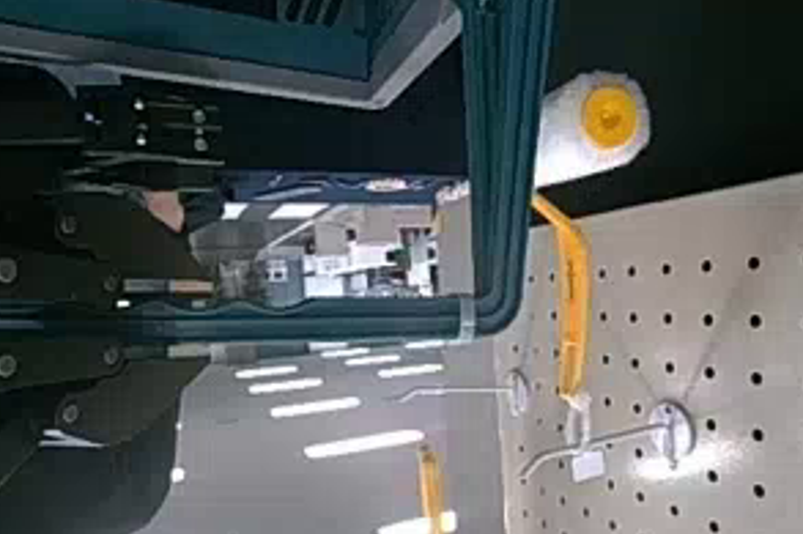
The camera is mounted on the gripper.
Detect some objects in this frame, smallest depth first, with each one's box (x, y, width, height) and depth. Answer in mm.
1. white paint roller: [534, 71, 116, 115]; 252 mm
2. yellow handled tool: [532, 194, 60, 206]; 301 mm
3. metal pegboard hook: [392, 370, 137, 46]; 502 mm

